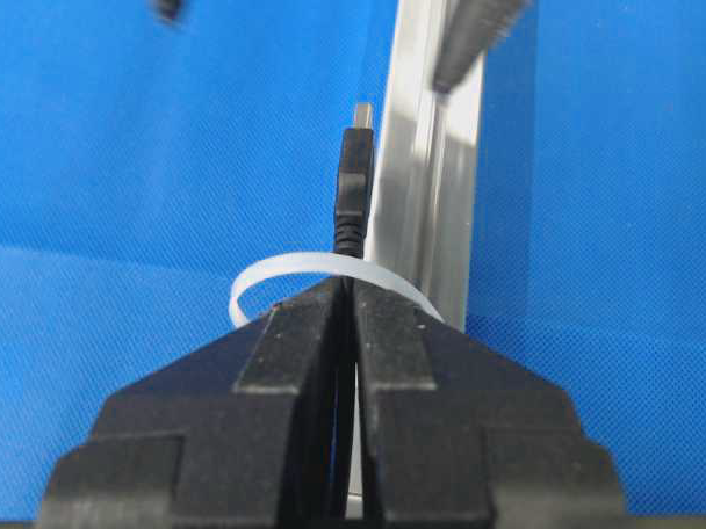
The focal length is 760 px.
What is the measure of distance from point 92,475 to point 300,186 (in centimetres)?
18.6

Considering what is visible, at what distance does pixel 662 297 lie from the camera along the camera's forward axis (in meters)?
0.238

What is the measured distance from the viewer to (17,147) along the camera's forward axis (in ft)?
0.839

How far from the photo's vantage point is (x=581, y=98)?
27.3 centimetres

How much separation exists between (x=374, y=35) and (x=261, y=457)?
23.3cm

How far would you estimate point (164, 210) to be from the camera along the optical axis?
247 mm

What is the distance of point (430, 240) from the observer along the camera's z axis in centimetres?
21.6

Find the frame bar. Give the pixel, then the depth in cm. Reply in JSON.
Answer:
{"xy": [433, 154], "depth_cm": 23.0}

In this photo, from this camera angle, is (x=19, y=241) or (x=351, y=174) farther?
(x=19, y=241)

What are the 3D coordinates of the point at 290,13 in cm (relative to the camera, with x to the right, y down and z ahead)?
(-2.3, -9.5, 28.5)

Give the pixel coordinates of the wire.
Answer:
[354,191]

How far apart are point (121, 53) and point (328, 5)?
0.258ft

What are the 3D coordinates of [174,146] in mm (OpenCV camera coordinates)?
(-61, -40, 258)

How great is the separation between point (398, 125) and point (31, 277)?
0.123m

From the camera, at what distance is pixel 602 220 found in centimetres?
25.1

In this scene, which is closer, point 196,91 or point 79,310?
point 79,310

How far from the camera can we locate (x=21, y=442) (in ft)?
0.696

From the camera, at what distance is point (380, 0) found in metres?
0.289

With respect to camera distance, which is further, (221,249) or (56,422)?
(221,249)
